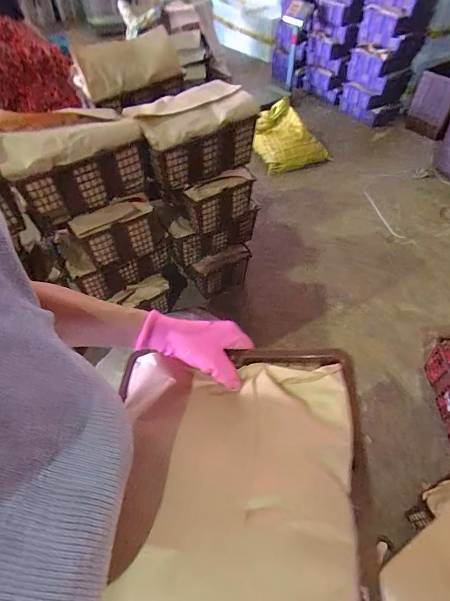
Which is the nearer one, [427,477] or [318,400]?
[318,400]

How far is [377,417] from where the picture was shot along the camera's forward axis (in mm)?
1602

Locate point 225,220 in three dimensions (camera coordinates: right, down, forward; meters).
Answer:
(0.004, -0.369, 1.635)

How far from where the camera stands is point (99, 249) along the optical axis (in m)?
1.346

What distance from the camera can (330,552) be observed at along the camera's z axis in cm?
30.7

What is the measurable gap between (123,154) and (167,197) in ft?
1.119

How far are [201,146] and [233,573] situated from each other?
140.1cm

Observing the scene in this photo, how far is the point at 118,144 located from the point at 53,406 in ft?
4.121

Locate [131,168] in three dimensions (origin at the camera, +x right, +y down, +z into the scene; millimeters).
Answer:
(-348, -490, 1311)

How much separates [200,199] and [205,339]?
3.702 ft

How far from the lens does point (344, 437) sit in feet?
1.208

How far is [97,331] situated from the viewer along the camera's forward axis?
44.6cm

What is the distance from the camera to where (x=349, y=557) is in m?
0.311

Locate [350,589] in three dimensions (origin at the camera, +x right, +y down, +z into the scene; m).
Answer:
(0.106, 0.244, 0.298)

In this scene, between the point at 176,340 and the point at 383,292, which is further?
the point at 383,292

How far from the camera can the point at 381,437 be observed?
61.52 inches

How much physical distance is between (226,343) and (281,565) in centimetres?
23.0

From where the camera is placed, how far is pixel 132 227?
1409 mm

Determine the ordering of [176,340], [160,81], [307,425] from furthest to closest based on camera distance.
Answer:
[160,81], [176,340], [307,425]

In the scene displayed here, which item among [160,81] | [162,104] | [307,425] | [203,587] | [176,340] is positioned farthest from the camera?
[160,81]

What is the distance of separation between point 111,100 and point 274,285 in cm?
123.0

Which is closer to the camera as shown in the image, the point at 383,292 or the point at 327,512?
the point at 327,512

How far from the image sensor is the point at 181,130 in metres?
1.314
